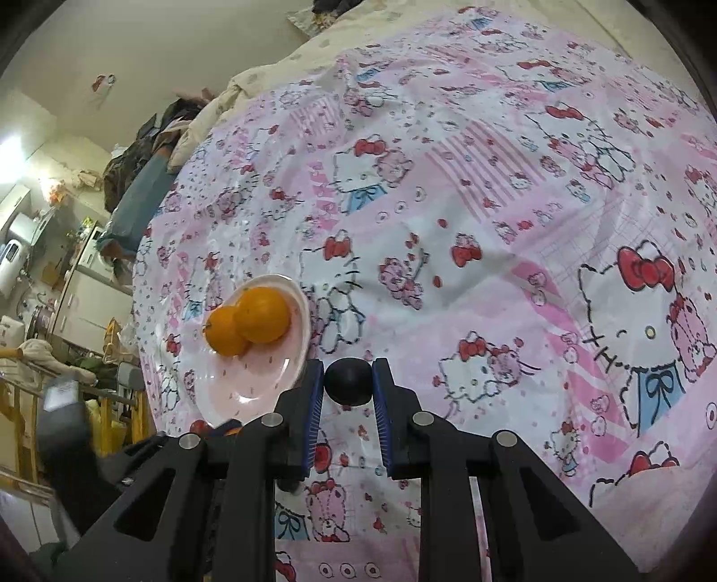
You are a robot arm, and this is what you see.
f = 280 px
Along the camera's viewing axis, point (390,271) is 25.0 centimetres out.
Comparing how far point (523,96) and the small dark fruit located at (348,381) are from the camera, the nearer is the small dark fruit located at (348,381).
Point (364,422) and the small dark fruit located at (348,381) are 11.8 centimetres apart.
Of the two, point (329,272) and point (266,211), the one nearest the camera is point (329,272).
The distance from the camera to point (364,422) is 21.0 centimetres.
